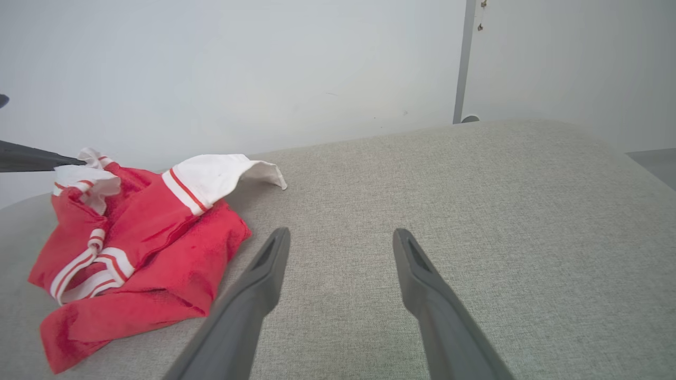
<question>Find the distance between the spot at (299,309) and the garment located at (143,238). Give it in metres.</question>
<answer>0.157 m</answer>
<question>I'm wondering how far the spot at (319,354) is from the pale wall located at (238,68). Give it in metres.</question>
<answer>0.492 m</answer>
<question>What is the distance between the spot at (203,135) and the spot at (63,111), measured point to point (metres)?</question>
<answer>0.283 m</answer>
